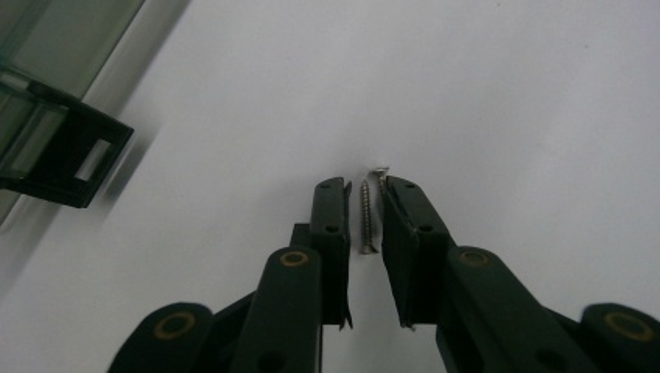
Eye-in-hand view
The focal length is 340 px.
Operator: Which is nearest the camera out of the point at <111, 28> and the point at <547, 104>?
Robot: The point at <111, 28>.
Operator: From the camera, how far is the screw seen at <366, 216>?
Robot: 4.4 in.
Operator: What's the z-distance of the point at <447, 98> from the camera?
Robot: 4.6 in.
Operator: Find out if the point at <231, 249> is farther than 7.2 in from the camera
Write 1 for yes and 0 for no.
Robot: 0
